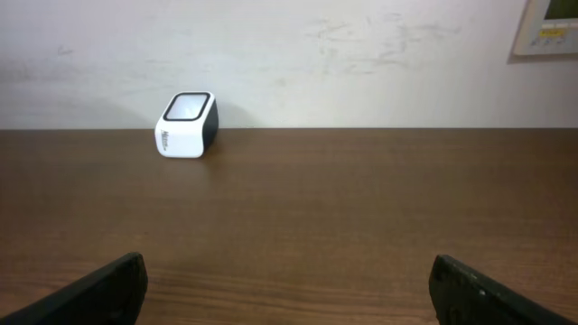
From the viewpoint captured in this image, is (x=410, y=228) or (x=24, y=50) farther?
(x=24, y=50)

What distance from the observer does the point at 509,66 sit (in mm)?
524

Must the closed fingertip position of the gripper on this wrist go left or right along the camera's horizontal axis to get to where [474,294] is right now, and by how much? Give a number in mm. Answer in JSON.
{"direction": "right", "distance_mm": 47}

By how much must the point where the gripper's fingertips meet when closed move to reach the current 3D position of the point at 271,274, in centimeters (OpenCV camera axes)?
(-1.5, 8.1, 20.4)

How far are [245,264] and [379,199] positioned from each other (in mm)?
200

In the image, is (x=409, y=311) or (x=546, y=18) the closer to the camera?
(x=409, y=311)

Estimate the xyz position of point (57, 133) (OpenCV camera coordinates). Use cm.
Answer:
(-53.5, -6.6, 67.8)

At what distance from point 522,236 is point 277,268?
279mm

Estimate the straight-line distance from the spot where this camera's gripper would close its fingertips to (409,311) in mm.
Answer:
219

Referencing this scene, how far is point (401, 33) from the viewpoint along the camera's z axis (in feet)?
1.704

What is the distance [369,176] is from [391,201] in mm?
66

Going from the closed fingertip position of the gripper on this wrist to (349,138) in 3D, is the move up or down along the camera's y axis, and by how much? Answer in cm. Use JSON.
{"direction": "up", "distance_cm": 8.0}

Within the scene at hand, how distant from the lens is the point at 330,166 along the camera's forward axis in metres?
0.484

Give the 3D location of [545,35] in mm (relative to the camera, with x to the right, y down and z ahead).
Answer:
(434, -211, 488)

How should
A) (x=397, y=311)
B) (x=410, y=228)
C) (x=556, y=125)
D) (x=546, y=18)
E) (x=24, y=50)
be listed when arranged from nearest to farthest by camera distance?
(x=397, y=311) → (x=410, y=228) → (x=546, y=18) → (x=556, y=125) → (x=24, y=50)

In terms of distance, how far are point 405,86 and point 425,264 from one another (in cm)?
37.3

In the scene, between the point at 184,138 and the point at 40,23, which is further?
the point at 40,23

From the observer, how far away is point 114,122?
2.229 ft

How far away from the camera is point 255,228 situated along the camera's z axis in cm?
36.0

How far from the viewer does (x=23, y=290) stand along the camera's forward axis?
29.6cm

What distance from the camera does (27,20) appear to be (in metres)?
0.588

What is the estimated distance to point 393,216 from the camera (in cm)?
36.8

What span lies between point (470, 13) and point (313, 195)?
411 millimetres

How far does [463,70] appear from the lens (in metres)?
0.537

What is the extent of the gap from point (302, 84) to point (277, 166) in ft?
0.632

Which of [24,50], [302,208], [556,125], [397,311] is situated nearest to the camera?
[397,311]

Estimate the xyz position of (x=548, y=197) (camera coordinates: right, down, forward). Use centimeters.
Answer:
(35.0, 4.8, 38.7)
